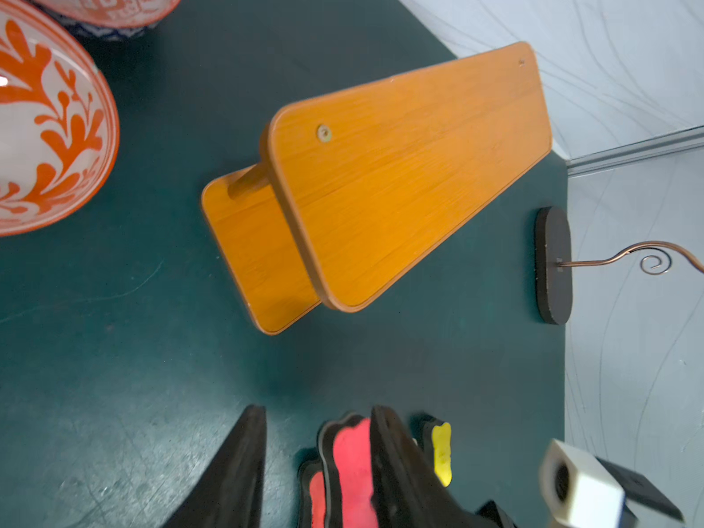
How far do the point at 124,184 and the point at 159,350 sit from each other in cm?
11.7

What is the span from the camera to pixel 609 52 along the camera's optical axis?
484 millimetres

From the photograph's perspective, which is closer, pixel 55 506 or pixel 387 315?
pixel 55 506

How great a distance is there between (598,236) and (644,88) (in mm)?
276

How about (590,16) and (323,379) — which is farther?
(590,16)

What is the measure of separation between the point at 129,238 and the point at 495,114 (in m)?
0.287

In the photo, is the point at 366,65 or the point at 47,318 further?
the point at 366,65

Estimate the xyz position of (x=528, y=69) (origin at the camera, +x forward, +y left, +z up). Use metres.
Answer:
(0.279, -0.155, 0.162)

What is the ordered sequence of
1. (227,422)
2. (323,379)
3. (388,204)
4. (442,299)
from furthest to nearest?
(442,299), (323,379), (227,422), (388,204)

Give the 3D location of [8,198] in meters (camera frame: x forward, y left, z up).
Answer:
(0.146, 0.193, 0.035)

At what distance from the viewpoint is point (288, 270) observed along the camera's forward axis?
0.273 meters

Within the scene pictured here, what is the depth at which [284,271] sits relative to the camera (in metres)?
0.270

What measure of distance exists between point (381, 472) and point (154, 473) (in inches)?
8.48

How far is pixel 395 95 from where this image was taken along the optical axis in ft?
0.557

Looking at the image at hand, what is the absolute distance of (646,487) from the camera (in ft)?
0.605

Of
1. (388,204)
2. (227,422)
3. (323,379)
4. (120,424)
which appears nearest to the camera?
(388,204)

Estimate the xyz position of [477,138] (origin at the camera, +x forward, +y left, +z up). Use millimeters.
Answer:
(223, -88, 84)

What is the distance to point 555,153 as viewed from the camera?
0.702 m

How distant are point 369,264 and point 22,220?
0.177 m

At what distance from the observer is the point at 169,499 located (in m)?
0.213

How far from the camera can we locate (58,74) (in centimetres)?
15.0

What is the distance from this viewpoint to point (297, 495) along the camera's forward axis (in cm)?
28.1

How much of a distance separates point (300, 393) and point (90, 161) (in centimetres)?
23.6
